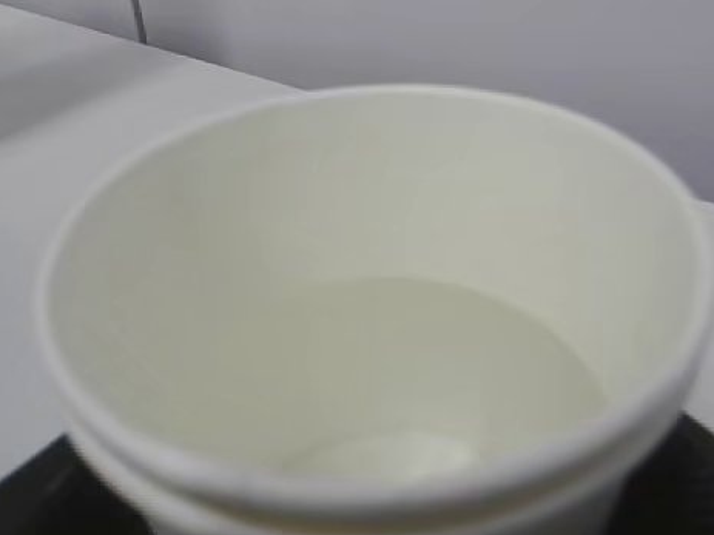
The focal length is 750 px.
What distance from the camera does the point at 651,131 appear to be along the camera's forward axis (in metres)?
0.29

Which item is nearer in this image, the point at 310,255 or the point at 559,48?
the point at 310,255

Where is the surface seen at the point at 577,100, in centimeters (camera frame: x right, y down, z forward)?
(8.9, -6.7, 30.4)

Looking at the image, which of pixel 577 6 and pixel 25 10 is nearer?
pixel 577 6

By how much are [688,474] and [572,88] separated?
9.51 inches

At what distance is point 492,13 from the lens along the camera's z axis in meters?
0.31

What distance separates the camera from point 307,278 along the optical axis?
5.07 inches

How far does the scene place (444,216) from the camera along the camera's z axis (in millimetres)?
123

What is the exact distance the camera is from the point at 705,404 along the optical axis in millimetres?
178

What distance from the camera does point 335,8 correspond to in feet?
1.15

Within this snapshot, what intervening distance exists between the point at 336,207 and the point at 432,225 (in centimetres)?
1.6

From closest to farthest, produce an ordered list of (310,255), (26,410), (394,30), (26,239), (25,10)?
(310,255) < (26,410) < (26,239) < (394,30) < (25,10)

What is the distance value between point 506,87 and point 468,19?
1.27 inches

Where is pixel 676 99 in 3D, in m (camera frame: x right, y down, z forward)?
(0.119, -0.063, 0.280)

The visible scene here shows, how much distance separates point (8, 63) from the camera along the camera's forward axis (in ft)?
1.33

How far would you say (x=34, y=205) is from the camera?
28.0cm

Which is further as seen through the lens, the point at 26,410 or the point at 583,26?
the point at 583,26

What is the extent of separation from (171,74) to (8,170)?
0.341 feet

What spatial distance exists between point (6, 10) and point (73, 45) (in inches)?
3.81

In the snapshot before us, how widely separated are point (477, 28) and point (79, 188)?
0.17m

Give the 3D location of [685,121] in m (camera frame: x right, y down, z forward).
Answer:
(0.123, -0.055, 0.282)

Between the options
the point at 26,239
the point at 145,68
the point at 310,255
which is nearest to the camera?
the point at 310,255

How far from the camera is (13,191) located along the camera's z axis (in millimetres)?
290
